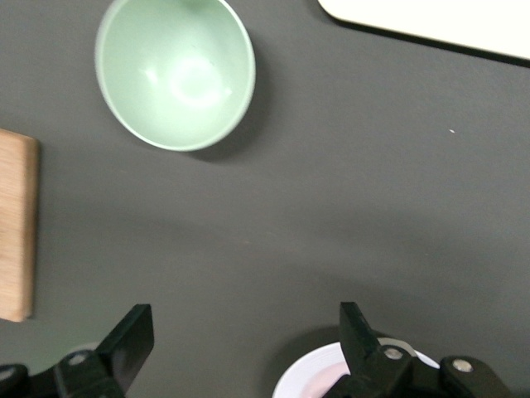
- forward gripper travel left to the cutting board at x=19, y=149: 18.8 cm
- shift to point the jaws at the cutting board at x=19, y=149: Left 25.7 cm, then up 10.3 cm
